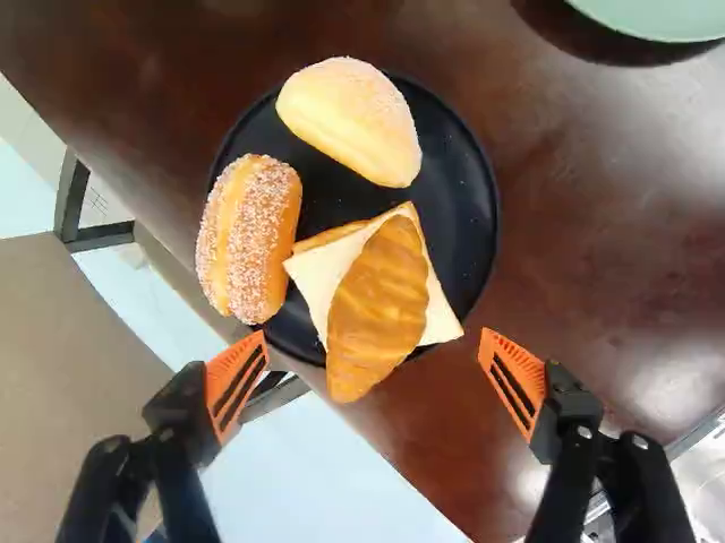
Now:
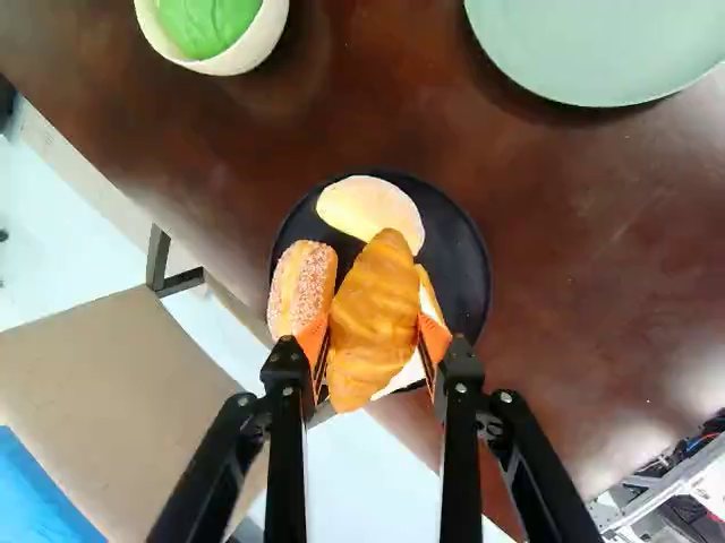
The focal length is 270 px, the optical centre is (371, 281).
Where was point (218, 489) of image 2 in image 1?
on the gripper
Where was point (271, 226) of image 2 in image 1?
[216, 143]
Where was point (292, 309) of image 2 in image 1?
[232, 244]
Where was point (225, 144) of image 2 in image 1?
[165, 22]
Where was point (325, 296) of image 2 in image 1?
[283, 234]
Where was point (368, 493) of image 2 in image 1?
[312, 493]
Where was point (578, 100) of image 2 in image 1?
[621, 24]
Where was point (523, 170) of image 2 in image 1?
[549, 104]
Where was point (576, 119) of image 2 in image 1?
[613, 51]
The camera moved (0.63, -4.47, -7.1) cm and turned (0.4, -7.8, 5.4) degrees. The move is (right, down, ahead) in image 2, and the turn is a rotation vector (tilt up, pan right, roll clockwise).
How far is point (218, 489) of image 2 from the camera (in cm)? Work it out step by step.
In image 1: it moves with the camera, so can't triangulate
Depth ~ 9.2 cm
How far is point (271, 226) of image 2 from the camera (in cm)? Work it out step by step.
In image 1: (216, 143)
Lens distortion: small
Without the rotation = (216, 143) rotated by (-0.4, 7.8, -5.4) degrees = (251, 167)
Shift in y = 167 - 226 = -59 px
Pixels from centre = 167 - 281 = -114 px
Depth = (focal length * move down - pixels from centre * move ahead) / shift = (270 * (-4.47) - (-114) * (-7.1)) / (-59) = (-1206.9 - 809.4) / (-59) = -2016.3 / (-59) = 34.2 cm
